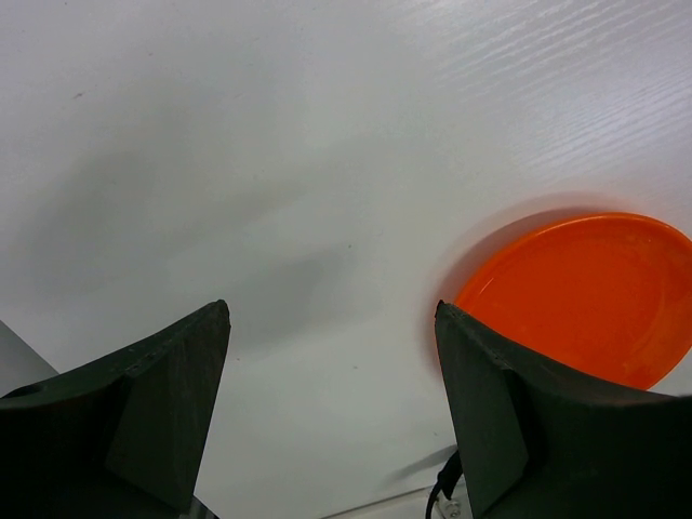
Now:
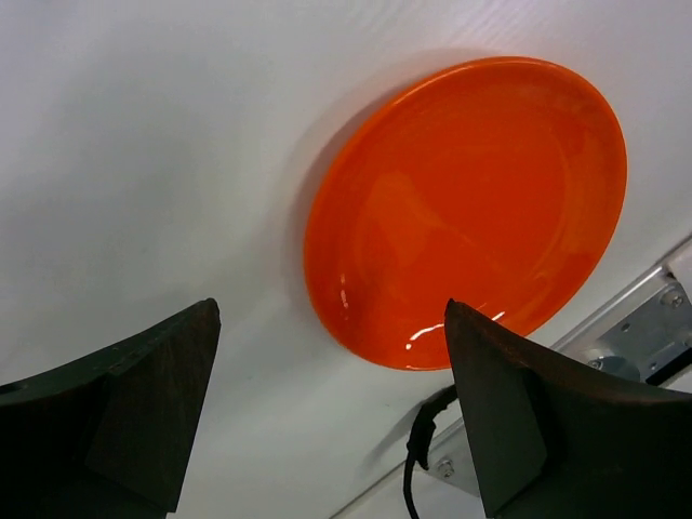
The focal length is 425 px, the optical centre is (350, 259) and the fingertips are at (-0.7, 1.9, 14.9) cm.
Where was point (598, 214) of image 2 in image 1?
[671, 347]
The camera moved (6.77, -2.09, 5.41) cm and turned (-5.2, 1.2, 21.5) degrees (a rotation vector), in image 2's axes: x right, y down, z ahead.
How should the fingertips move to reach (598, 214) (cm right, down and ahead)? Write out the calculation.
Match in image 1: (671, 347)
Lens distortion: small
Without the rotation = (671, 347) rotated by (5.2, -1.2, -21.5) degrees = (659, 188)
Shift in x = 659 − 598 = 61 px
Pixels from centre = 659 − 350 = 309 px
Depth = (focal length × move right − pixels from centre × move ahead) ÷ shift = (425 × 6.77 − 309 × 5.41) ÷ 61 = (2877.25 − 1671.69) ÷ 61 = 1205.56 ÷ 61 = 19.8 cm
Right of the camera = (x − centre x) × depth ÷ focal length = (598 − 350) × 19.8 ÷ 425 = 11.6 cm
Down from the camera = (y − centre y) × depth ÷ focal length = (214 − 259) × 19.8 ÷ 425 = -2.1 cm
From the fingertips = (right, down, depth) − fingertips = (11.6, -2.1, 19.8) − (-0.7, 1.9, 14.9) = (12.3, -4.0, 4.9) cm
If I closed now, would that point be between the fingertips? no
